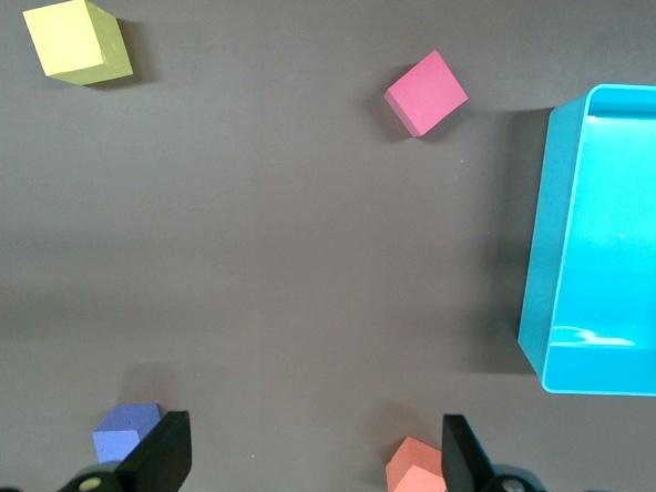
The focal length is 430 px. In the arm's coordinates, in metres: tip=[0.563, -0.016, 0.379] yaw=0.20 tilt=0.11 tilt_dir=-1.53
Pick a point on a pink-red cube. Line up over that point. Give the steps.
Pink-red cube: at (428, 93)
Where the gripper would land: (341, 246)
Offset right in the picture ≈ 0.092 m
Offset up in the picture ≈ 0.168 m
Picture right, in the arm's axes = (cos(yaw), sin(yaw)) = (cos(0.20), sin(0.20)) = (0.980, 0.199)
Picture up, in the arm's axes = (-sin(yaw), cos(yaw)) = (-0.199, 0.980)
Move = offset right · picture right + offset up · picture up = 0.092 · (0.980, 0.199) + 0.168 · (-0.199, 0.980) = (0.057, 0.183) m
Target = tip + move = (0.563, -0.016) + (0.057, 0.183) = (0.620, 0.167) m
Distance to move = √(0.057² + 0.183²) = 0.192 m
Lined up already (within 0.02 m)? 0.192 ≥ 0.02, so no
